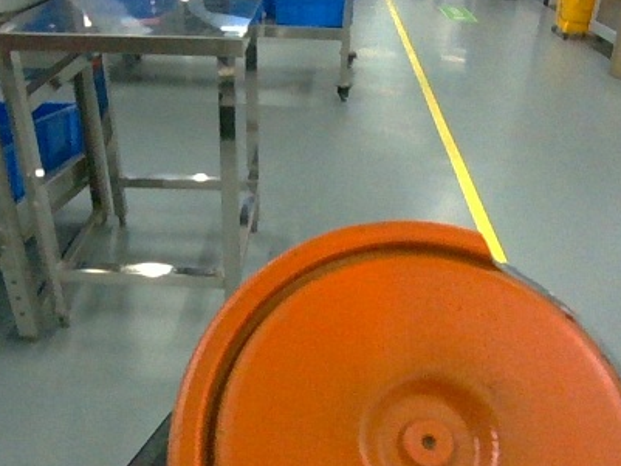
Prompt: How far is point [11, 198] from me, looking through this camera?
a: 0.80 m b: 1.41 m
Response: b: 1.41 m

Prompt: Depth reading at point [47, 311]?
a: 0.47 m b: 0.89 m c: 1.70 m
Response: c: 1.70 m

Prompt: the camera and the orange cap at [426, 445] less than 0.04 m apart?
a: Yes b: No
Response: b: No

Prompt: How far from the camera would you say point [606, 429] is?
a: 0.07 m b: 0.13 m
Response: a: 0.07 m

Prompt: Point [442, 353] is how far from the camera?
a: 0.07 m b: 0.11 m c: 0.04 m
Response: a: 0.07 m

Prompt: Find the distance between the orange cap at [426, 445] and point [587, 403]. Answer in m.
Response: 0.02 m.

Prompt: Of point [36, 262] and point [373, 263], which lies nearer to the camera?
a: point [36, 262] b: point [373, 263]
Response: b: point [373, 263]

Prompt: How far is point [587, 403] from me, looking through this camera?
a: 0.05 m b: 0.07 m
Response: b: 0.07 m

